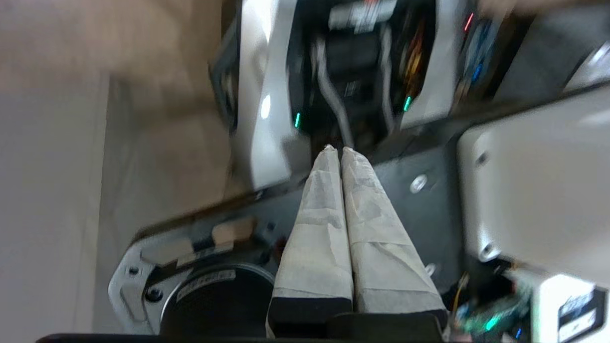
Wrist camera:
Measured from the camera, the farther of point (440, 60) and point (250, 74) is point (440, 60).
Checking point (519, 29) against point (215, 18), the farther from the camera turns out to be point (519, 29).
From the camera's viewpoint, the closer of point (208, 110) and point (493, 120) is point (493, 120).
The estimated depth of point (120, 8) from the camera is 68.3 cm.
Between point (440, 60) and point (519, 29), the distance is 42.4 cm.
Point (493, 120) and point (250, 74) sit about 45.7 cm from each other.
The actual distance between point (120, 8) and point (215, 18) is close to 19.3 cm.
